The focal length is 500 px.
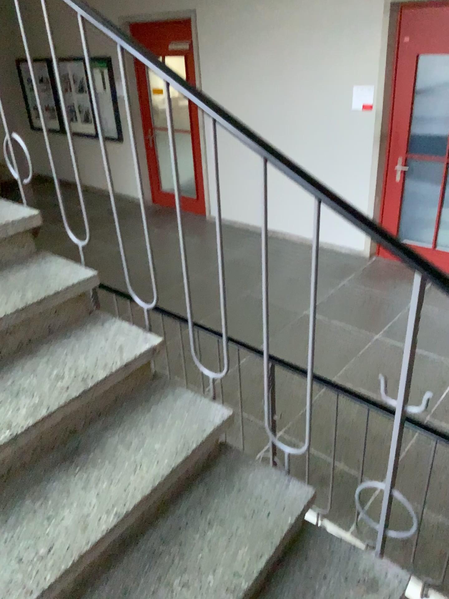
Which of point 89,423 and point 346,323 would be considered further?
point 346,323

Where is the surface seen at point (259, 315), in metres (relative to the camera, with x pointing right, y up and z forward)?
(0.10, -0.06, 1.34)

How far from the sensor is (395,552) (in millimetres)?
2422

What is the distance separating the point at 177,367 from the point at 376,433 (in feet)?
4.45

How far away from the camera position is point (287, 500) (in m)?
1.43

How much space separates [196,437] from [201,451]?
0.17 feet

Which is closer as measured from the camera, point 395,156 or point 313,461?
point 313,461

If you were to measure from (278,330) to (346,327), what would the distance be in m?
0.59

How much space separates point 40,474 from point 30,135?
3.81 ft

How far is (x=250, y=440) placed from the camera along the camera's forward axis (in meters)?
2.90

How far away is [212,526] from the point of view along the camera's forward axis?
4.50 ft

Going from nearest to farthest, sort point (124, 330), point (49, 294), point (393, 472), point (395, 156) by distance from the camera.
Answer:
point (49, 294), point (124, 330), point (393, 472), point (395, 156)

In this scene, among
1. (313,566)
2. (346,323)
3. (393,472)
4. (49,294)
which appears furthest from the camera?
(346,323)

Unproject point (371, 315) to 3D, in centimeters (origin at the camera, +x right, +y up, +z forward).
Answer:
(132, -20, 445)

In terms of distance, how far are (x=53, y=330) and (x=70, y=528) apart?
696 millimetres

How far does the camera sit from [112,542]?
125 cm

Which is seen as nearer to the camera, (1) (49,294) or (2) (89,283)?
(1) (49,294)

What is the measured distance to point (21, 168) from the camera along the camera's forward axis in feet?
6.00

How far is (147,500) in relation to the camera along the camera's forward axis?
1.32m

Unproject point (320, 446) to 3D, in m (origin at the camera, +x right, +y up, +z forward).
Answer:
(0.59, -0.94, 3.04)

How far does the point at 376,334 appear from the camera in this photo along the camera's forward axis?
4.16 metres

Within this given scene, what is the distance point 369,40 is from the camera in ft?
14.9

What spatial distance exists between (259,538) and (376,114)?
4312 mm
